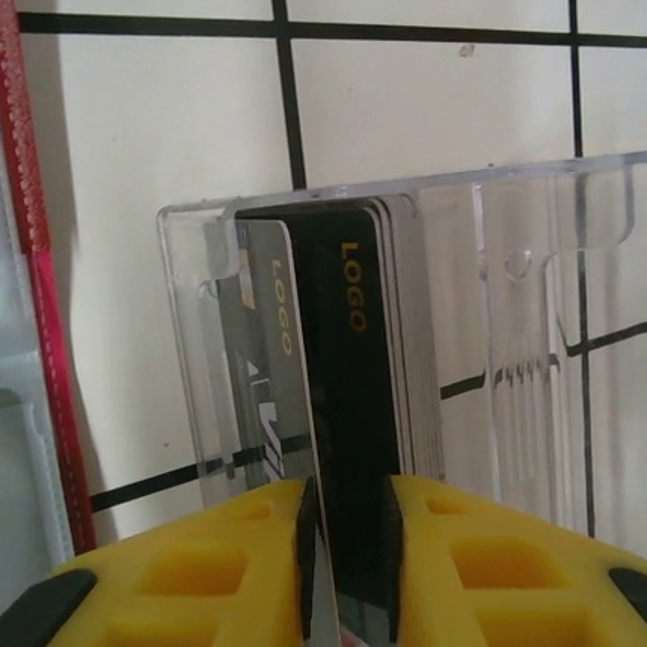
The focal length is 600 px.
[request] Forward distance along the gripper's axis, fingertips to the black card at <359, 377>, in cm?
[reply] 1.2 cm.
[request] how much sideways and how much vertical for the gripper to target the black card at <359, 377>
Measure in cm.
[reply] 0.1 cm to the right, 1.7 cm up.
